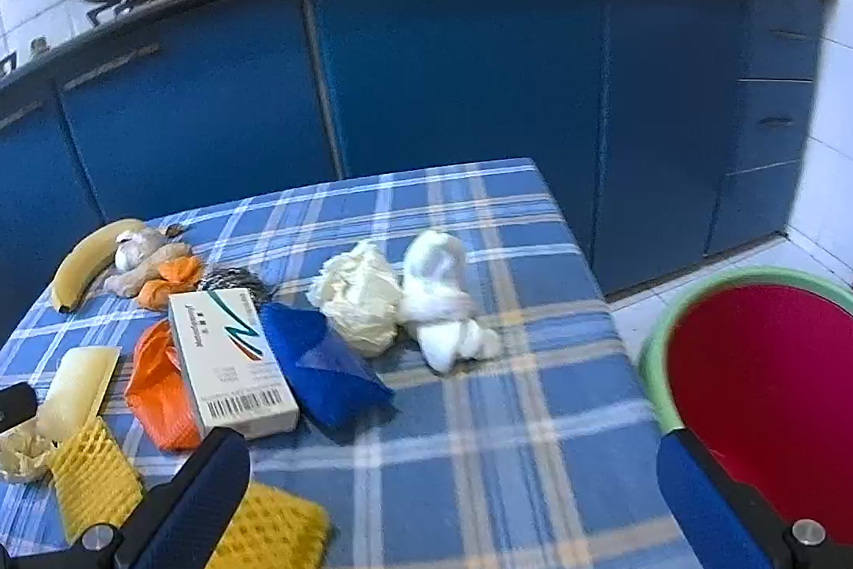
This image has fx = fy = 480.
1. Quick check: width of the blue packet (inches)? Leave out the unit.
1.4
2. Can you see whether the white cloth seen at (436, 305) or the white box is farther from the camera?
white cloth
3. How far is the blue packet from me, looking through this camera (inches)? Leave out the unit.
8.9
